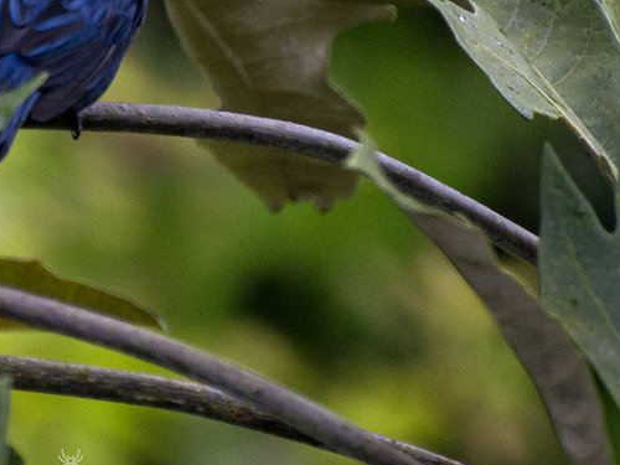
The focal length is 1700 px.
How far away from the viewer does the thin tree branch at pixel (303, 148) sit? Give it in centimeters.
~68.6 cm

Hey, how wide's the thin tree branch at pixel (303, 148)? Give it in centimeters.
~1.0 cm

